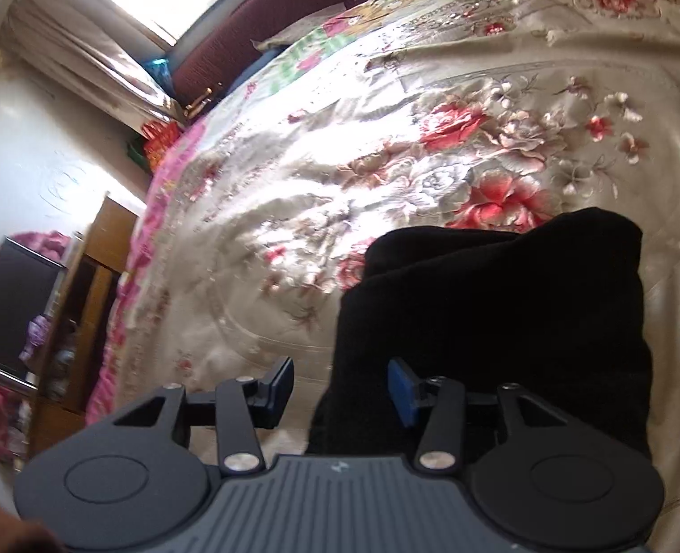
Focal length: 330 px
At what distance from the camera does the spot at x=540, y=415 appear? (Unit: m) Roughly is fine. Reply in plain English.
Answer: The range from the camera to the spot at x=540, y=415 is 0.07 meters.
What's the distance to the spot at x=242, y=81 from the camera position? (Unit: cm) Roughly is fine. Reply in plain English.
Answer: The depth of the spot at x=242, y=81 is 160 centimeters.
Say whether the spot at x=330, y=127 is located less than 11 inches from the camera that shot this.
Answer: no
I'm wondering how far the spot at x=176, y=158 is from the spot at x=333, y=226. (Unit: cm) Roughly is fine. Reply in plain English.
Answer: The spot at x=176, y=158 lies at a distance from the spot at x=333, y=226 of about 100 centimeters.
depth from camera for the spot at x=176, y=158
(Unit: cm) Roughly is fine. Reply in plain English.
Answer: The range from the camera to the spot at x=176, y=158 is 108 centimeters.
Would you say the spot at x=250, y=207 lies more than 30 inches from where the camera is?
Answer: no
